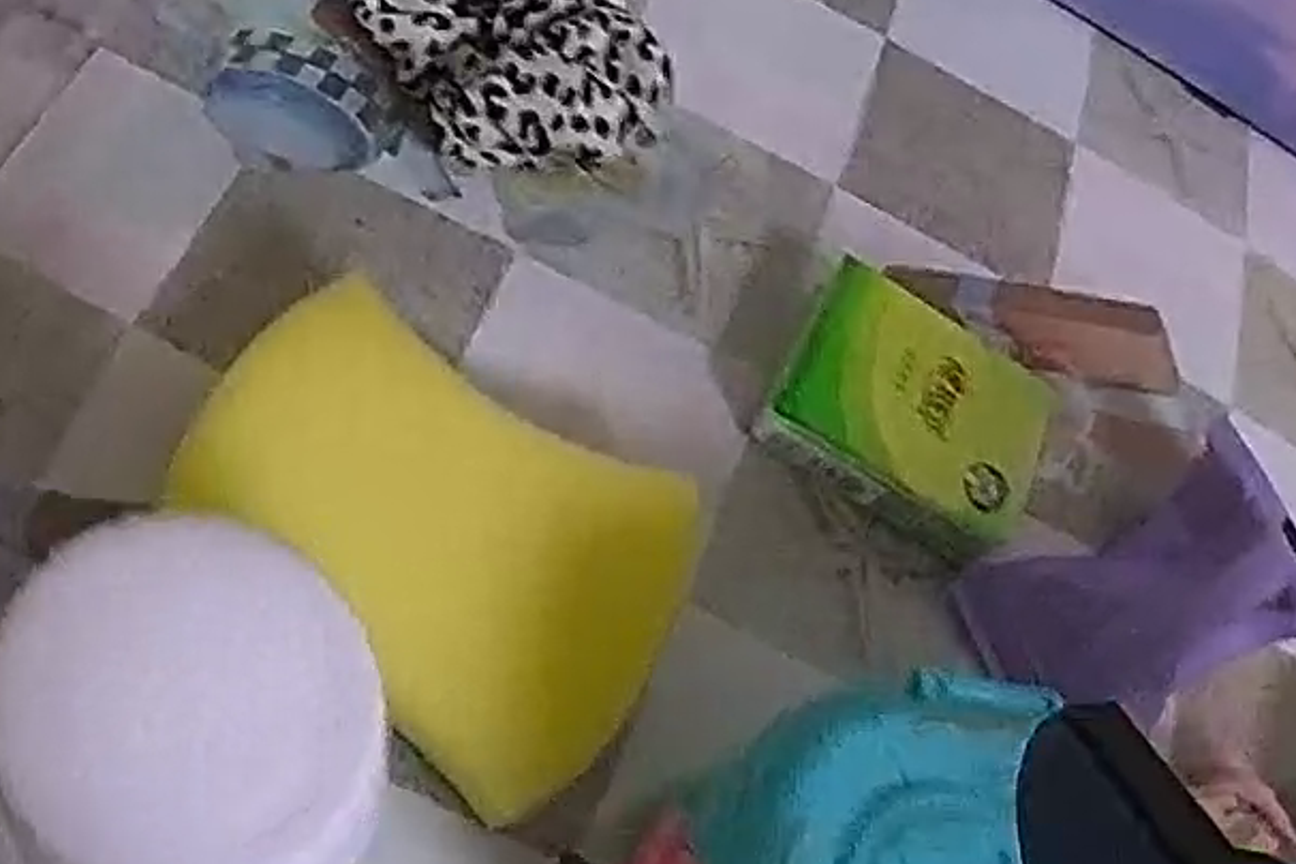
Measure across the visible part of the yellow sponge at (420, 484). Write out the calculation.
Physical span ~ 10.0 cm
Edges: (266, 330), (633, 697)
Span in pixels = sqrt((633 - 266)**2 + (697 - 330)**2) = 519 px
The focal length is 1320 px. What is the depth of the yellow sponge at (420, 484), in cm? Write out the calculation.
Distance = focal length * physical span / span in pixels = 1320 * 10.0 / 519 = 25.4 cm
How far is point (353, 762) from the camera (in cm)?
15.4
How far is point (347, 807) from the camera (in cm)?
15.2
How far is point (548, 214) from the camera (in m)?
0.32
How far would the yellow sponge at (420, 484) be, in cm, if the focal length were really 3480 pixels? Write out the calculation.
Distance = focal length * physical span / span in pixels = 3480 * 10.0 / 519 = 67.1 cm
